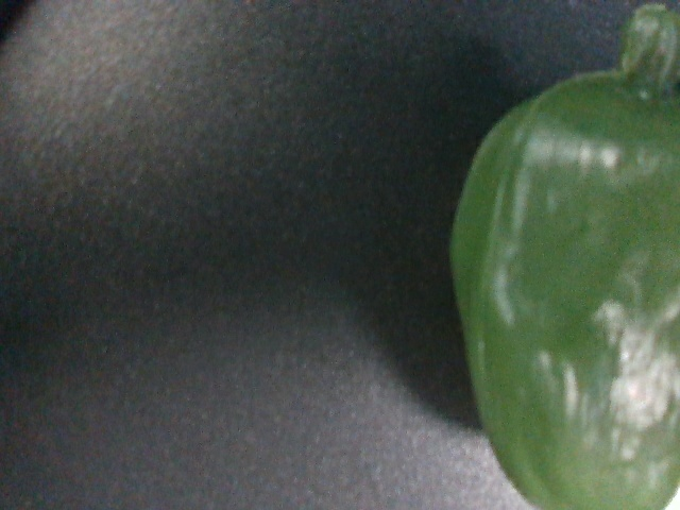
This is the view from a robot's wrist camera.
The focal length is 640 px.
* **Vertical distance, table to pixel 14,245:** 0.0 cm.
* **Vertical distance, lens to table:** 11.2 cm.
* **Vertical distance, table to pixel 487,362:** 3.3 cm.
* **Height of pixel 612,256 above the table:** 4.2 cm.
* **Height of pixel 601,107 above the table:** 3.9 cm.
